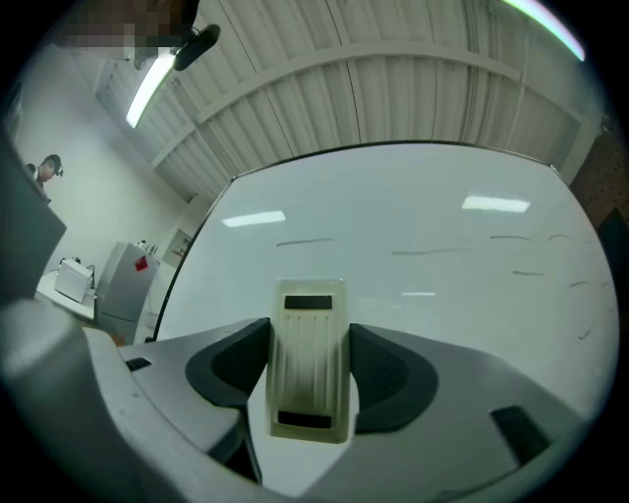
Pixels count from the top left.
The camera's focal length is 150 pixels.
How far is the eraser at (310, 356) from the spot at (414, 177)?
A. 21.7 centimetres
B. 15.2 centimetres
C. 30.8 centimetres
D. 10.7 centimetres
C.
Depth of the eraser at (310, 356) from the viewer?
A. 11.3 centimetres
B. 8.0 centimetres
B.
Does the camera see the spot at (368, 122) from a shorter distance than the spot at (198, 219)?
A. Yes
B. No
A.
